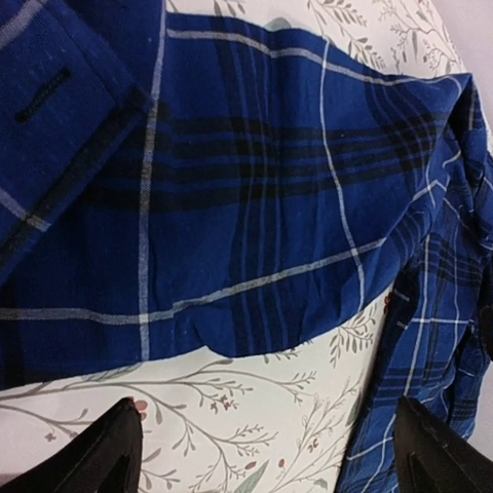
Relative to the jaws and in their own frame, the blue plaid shirt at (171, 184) is 0.029 m to the left, 0.059 m up and 0.036 m forward.
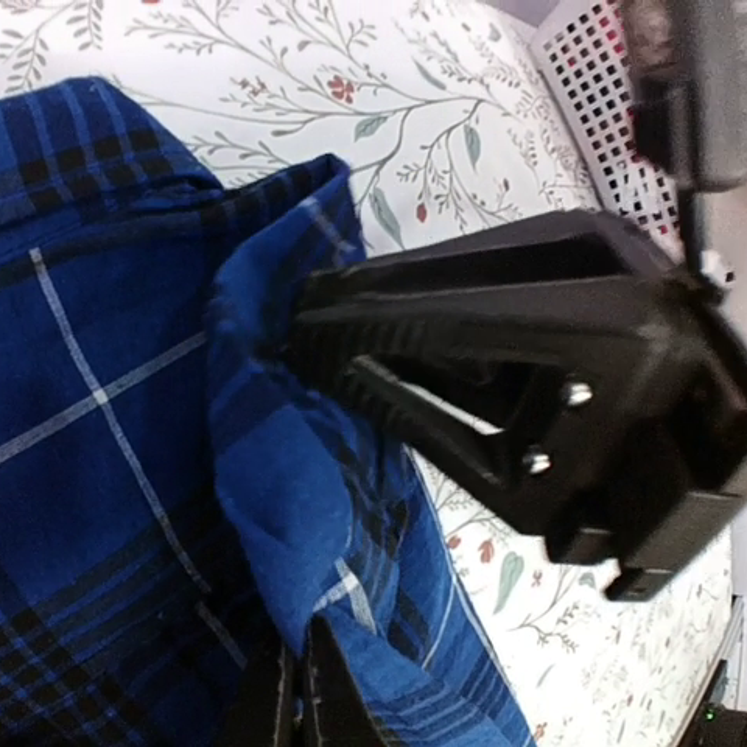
Relative to the jaws and in their own frame, the plaid is 0.055 m to the left, 0.006 m up and 0.036 m forward.
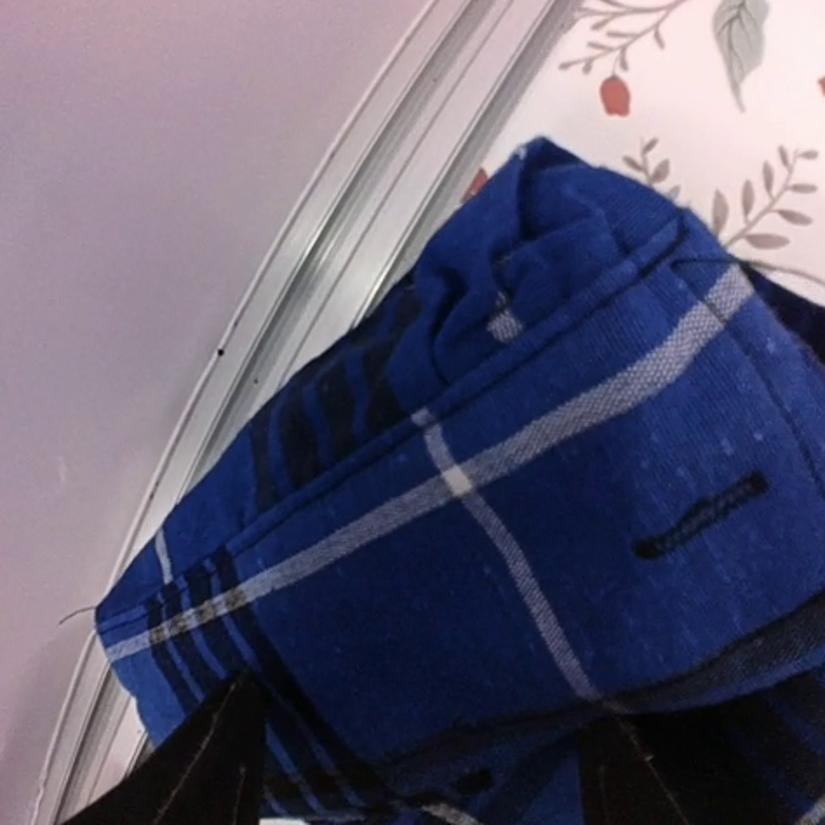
Relative to the jaws and in their own frame, the cloth at (601, 477) is 0.020 m to the right, 0.051 m up and 0.008 m back.
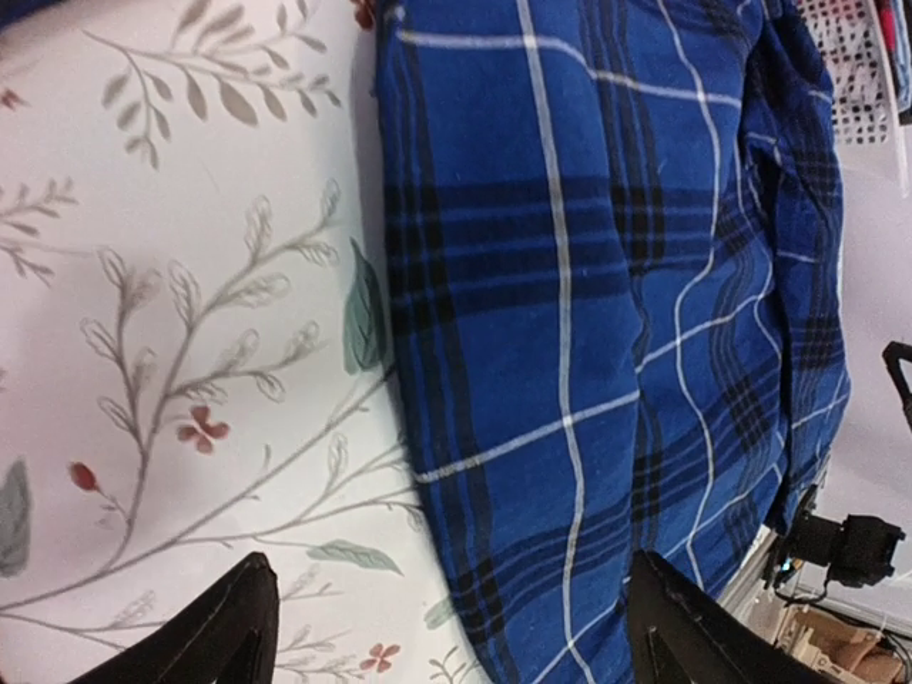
Relative to the jaws and in their own frame, the cloth at (539, 288) is 0.026 m to the right, 0.038 m up and 0.075 m forward.
